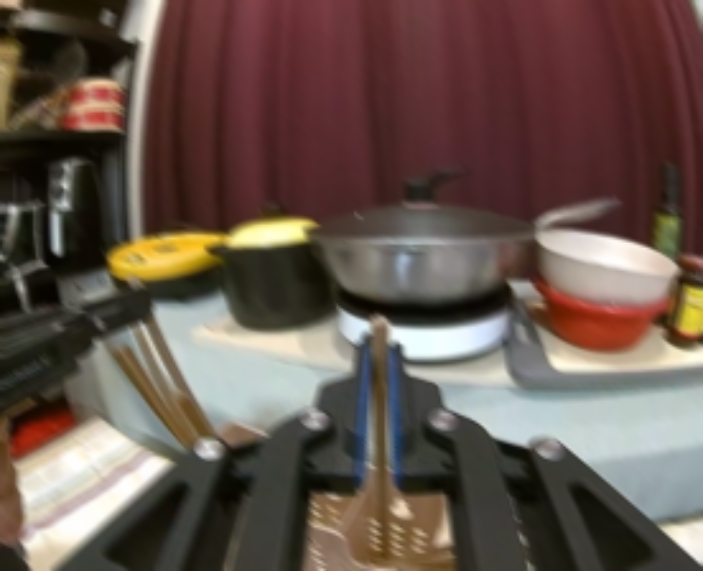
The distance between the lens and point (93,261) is 83.4 cm.
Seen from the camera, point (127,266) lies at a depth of 58.7 cm.
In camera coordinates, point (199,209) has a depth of 104.6 cm.
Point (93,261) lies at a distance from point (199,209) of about 40.7 cm.
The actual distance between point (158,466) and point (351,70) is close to 94.9 cm.
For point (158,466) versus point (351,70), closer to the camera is point (158,466).
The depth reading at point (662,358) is 29.8 cm.
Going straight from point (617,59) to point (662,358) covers 72.2 cm.
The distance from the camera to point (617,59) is 48.8 cm.
